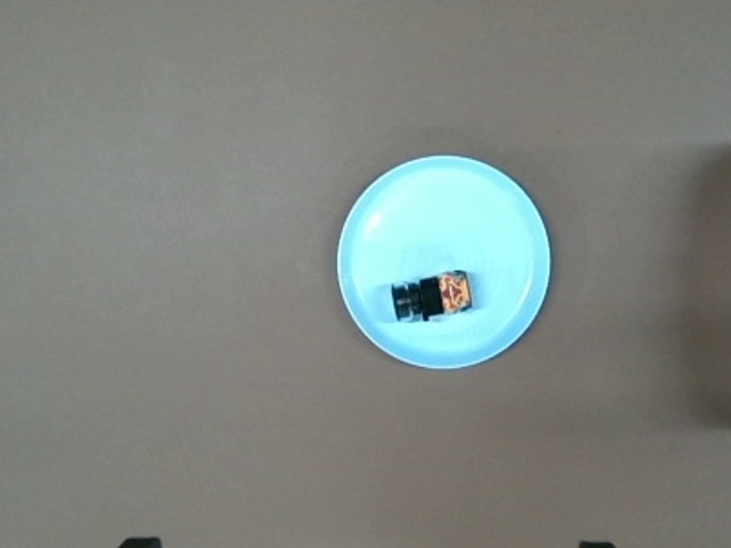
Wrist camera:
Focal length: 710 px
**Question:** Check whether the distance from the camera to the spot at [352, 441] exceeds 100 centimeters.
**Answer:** no

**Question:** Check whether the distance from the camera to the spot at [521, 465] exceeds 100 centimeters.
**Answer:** no

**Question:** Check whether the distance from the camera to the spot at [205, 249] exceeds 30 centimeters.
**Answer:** yes

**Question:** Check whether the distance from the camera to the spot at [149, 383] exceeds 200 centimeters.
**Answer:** no

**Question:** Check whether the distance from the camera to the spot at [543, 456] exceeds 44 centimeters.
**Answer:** yes

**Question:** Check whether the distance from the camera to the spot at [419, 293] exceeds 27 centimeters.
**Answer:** yes

